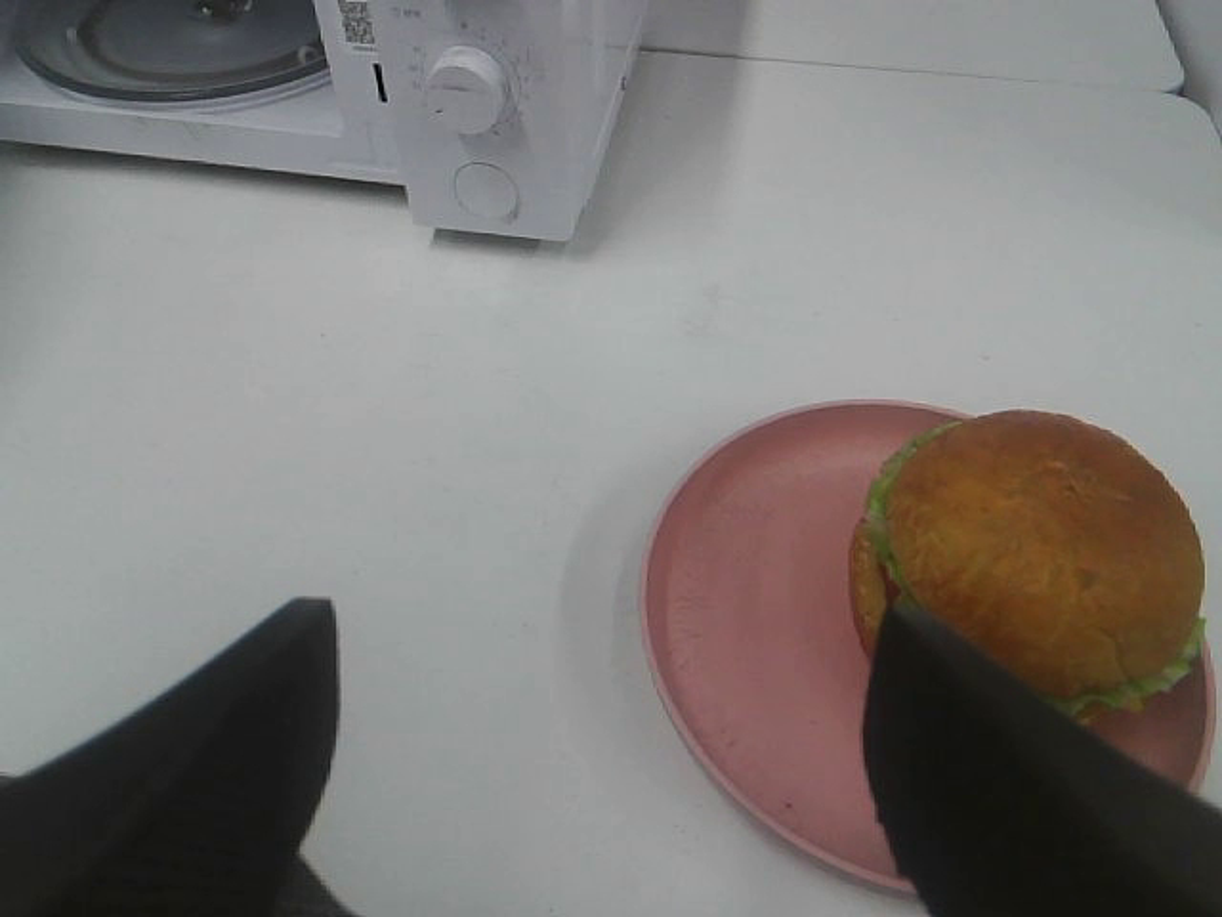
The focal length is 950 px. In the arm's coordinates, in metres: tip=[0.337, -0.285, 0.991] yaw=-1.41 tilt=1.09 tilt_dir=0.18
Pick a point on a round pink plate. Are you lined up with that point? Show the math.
Round pink plate: at (745, 572)
Going straight down, the gripper lands: below the picture
Gap right in the picture ~ 0.053 m
Gap up in the picture ~ 0.156 m
Picture right, in the arm's axes = (cos(yaw), sin(yaw)) = (cos(-1.41), sin(-1.41)) = (0.160, -0.987)
Picture up, in the arm's axes = (-sin(yaw), cos(yaw)) = (0.987, 0.160)
Move = gap right * picture right + gap up * picture up = 0.053 * (0.160, -0.987) + 0.156 * (0.987, 0.160) = (0.162, -0.027) m
New position = tip + move = (0.337, -0.285) + (0.162, -0.027) = (0.499, -0.312) m
Distance to move = sqrt(0.162**2 + (-0.027)**2) = 0.164 m
Lined up (within 0.02 m)? 0.164 >= 0.02, so no
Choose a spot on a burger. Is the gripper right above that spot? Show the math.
Burger: at (1043, 543)
Going straight down, the gripper lands: below the picture
Gap right in the picture ~ 0.125 m
Gap up in the picture ~ 0.101 m
Picture right, in the arm's axes = (cos(yaw), sin(yaw)) = (cos(-1.41), sin(-1.41)) = (0.160, -0.987)
Picture up, in the arm's axes = (-sin(yaw), cos(yaw)) = (0.987, 0.160)
Move = gap right * picture right + gap up * picture up = 0.125 * (0.160, -0.987) + 0.101 * (0.987, 0.160) = (0.120, -0.107) m
New position = tip + move = (0.337, -0.285) + (0.120, -0.107) = (0.457, -0.392) m
Distance to move = sqrt(0.120**2 + (-0.107)**2) = 0.161 m
Lined up (within 0.02 m)? 0.161 >= 0.02, so no
